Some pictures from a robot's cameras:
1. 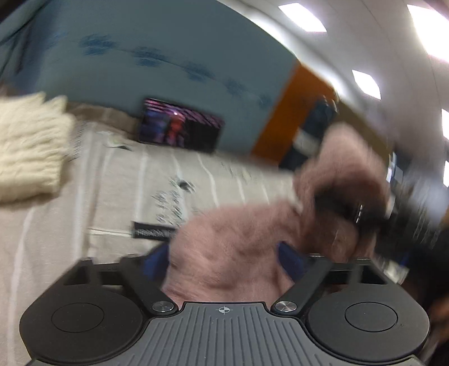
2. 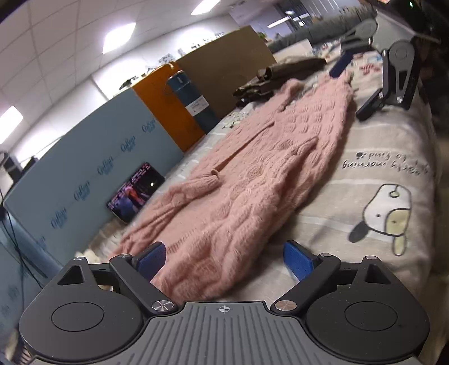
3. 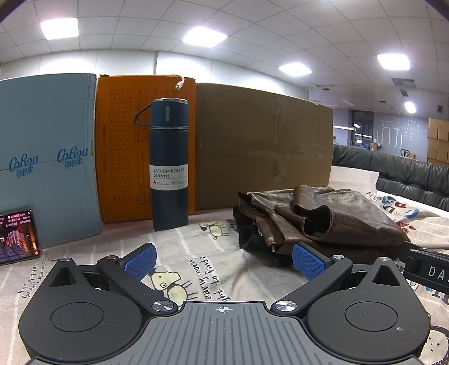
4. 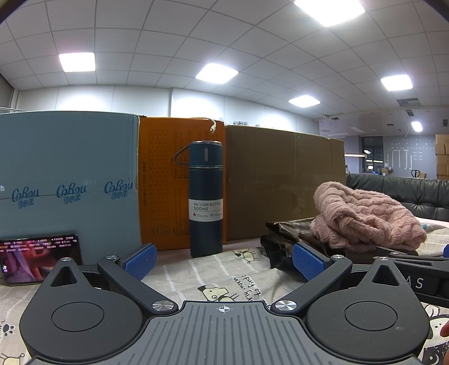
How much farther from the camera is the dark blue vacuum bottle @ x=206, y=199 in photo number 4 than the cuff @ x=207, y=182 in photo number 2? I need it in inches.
3.3 inches
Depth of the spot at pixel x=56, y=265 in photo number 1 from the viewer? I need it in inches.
3.7 inches
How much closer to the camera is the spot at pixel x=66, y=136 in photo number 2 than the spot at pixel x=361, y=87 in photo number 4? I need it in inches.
99.4 inches
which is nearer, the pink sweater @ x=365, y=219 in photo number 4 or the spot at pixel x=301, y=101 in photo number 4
The pink sweater @ x=365, y=219 in photo number 4
